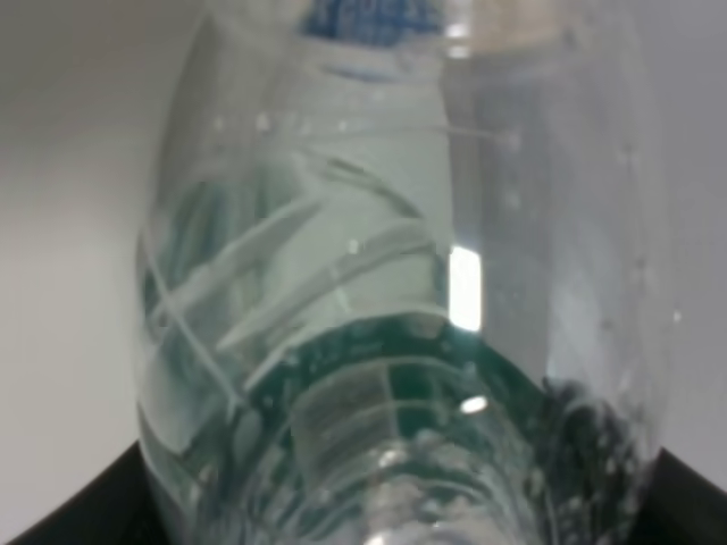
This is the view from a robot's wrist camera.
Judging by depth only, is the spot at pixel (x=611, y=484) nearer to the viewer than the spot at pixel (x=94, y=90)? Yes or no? Yes
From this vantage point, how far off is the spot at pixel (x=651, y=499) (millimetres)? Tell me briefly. I'd say 81 mm.
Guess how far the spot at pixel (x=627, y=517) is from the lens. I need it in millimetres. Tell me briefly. The depth is 85 mm.
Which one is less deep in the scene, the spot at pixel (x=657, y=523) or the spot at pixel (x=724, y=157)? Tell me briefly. That would be the spot at pixel (x=657, y=523).
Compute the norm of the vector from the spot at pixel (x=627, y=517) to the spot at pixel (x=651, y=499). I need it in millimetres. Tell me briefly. I'd say 6 mm.
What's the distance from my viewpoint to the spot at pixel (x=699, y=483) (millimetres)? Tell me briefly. The spot at pixel (x=699, y=483) sits about 84 mm away.
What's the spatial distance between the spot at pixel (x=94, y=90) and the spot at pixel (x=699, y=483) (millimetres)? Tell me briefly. Just about 190 mm.
